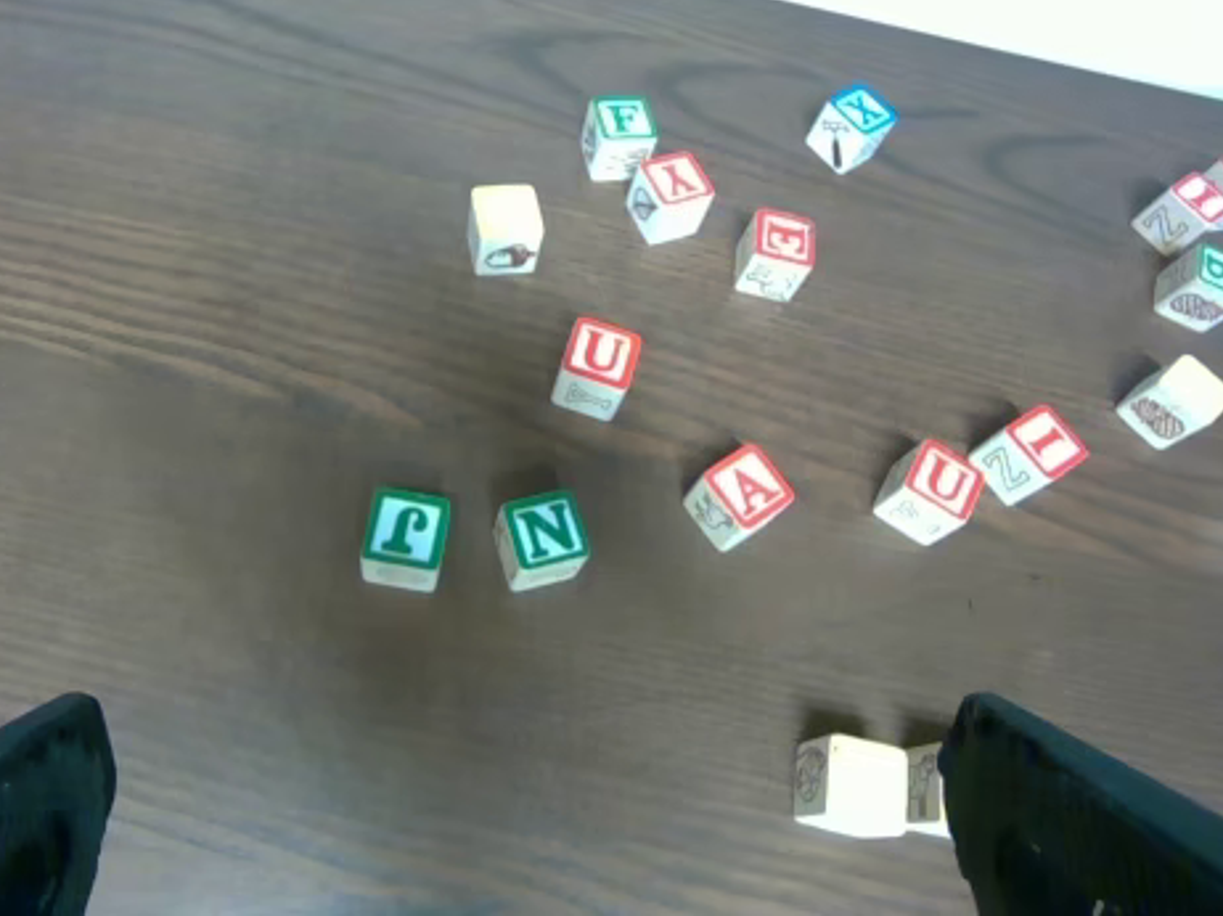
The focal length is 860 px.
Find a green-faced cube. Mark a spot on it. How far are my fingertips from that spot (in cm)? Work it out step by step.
Where the fingertips would meet: pixel (511, 745), depth ≈ 9.5 cm
Green-faced cube: pixel (403, 544), depth ≈ 32.8 cm
Forward = object depth − fingertip depth = 32.8 − 9.5 = 23.3 cm
Right of the fingertips ≈ -4.3 cm
Down from the fingertips ≈ 0.5 cm
Total distance = √(forward² + right² + down²) = √(23.3² + (-4.3)² + 0.5²) = 23.7 cm
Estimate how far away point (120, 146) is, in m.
0.429
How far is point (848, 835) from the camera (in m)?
0.332
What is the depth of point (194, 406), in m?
0.373
